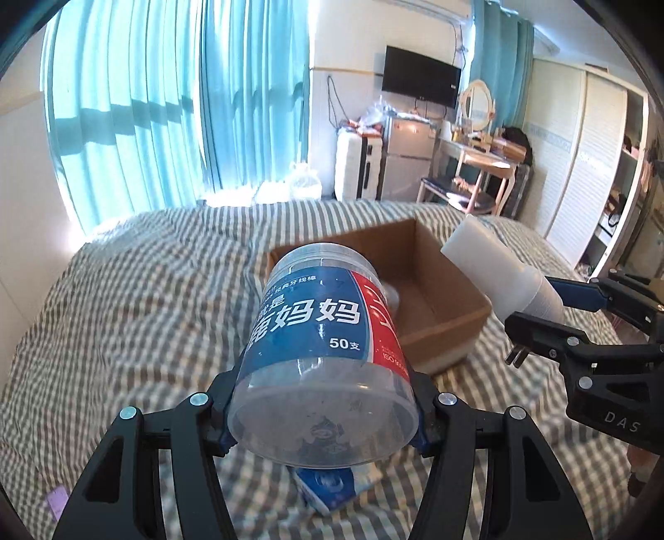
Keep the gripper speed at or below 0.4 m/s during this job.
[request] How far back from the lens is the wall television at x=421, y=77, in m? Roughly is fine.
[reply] 1.47
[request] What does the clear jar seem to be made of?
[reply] Plastic
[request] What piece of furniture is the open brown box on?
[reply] Bed
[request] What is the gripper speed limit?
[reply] The gripper speed limit is 0.4 m/s.
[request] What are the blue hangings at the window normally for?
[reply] Blocking light and giving privacy
